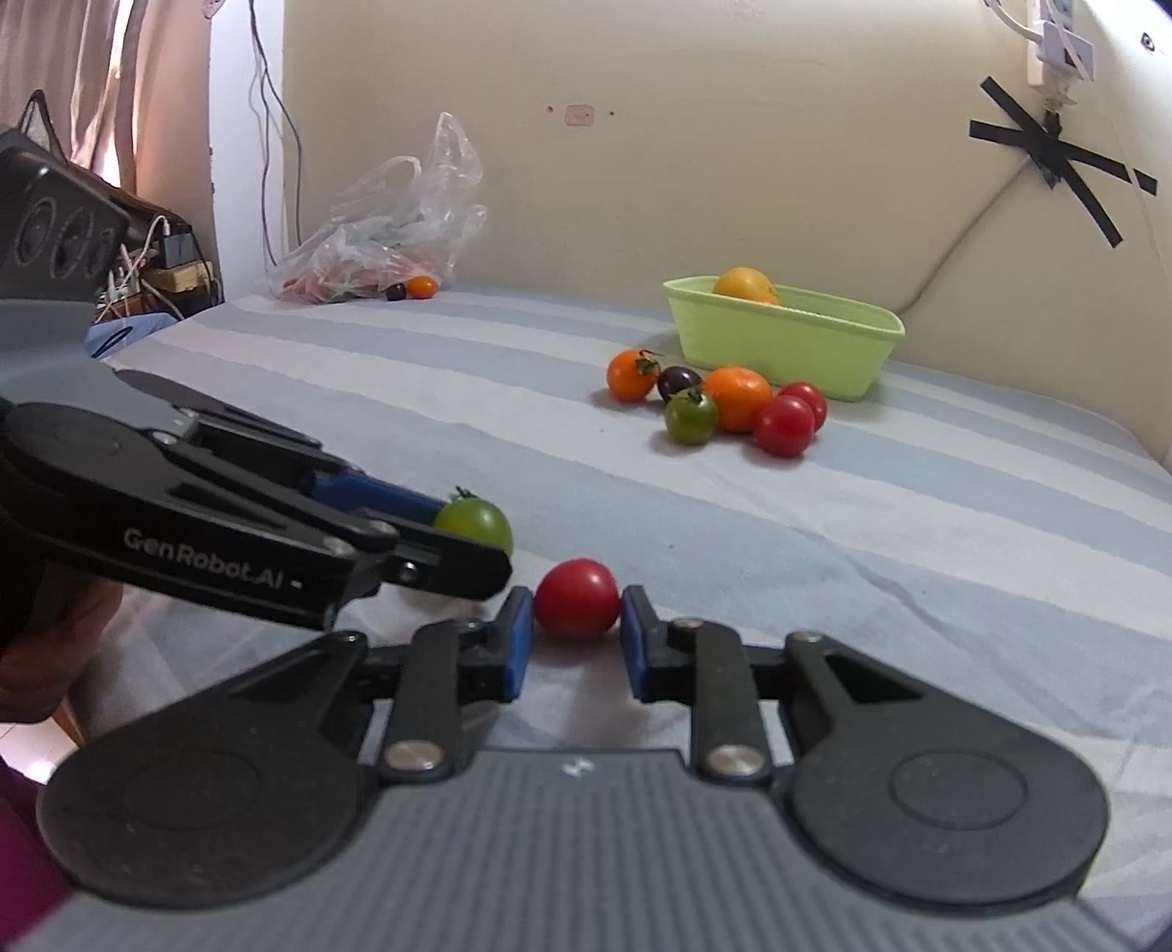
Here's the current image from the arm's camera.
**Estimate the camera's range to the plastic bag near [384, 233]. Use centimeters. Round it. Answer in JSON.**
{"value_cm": 58}

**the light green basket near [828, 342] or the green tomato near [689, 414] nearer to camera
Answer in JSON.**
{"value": "green tomato"}

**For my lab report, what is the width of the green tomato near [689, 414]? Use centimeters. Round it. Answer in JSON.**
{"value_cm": 3}

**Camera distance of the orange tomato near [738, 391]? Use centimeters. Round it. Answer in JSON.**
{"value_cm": 27}

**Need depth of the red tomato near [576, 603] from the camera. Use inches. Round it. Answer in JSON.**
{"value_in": 6}

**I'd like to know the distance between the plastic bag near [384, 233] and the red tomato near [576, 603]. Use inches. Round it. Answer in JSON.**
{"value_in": 23}

